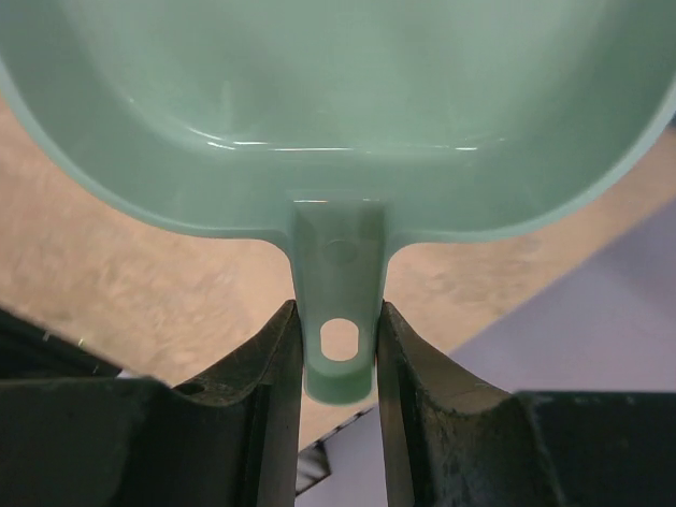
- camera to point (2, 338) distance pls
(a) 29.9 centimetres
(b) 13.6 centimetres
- a
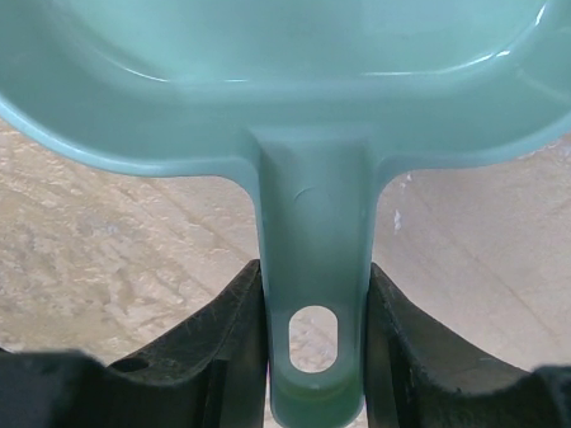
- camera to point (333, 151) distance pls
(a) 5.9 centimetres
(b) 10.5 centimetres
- b
